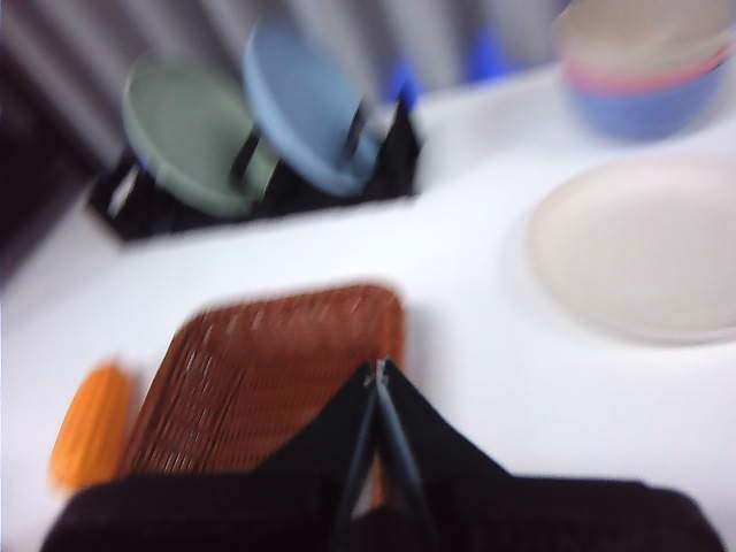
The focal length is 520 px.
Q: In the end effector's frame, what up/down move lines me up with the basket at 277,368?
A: Move 162 millimetres down.
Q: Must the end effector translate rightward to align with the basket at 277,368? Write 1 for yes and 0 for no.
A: 0
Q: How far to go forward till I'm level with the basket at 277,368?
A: I'd say 278 millimetres.
